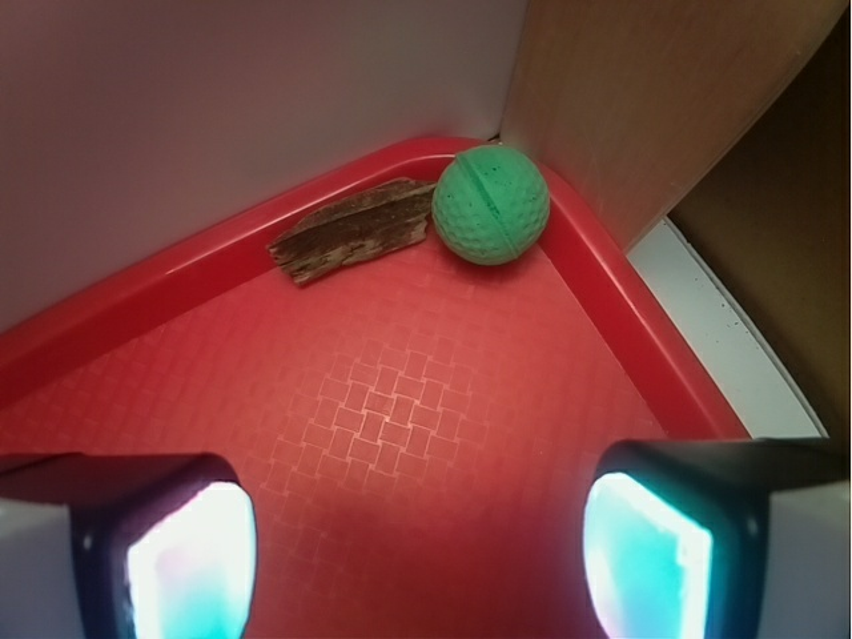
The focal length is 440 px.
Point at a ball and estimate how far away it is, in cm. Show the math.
Location: (493, 199)
Edges: (448, 246), (532, 162)
Apparent size = sqrt((532 - 448)**2 + (246 - 162)**2) = 119 px
Real size ~ 3.9 cm
Distance from the camera = focal length * real size / apparent size = 440 * 3.9 / 119 = 14.4 cm
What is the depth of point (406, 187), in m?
0.164
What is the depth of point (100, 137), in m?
0.116
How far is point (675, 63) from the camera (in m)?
0.102
